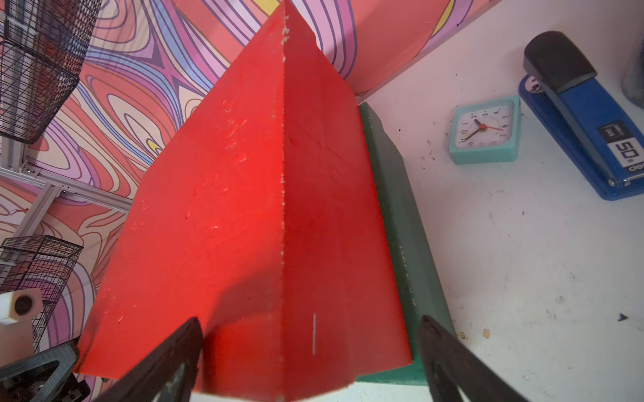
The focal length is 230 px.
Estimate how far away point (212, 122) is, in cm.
20.6
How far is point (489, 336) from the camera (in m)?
0.213
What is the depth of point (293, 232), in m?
0.096
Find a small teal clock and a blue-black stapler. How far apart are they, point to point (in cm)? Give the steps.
Small teal clock: at (484, 137), depth ≈ 25.3 cm
Blue-black stapler: at (555, 99), depth ≈ 21.0 cm
Difference across the image ≈ 3.9 cm
Depth difference = 25.3 - 21.0 = 4.3 cm
Straight-line distance = √(difference across the image² + depth difference²) = √(3.9² + 4.3²) = 5.8 cm
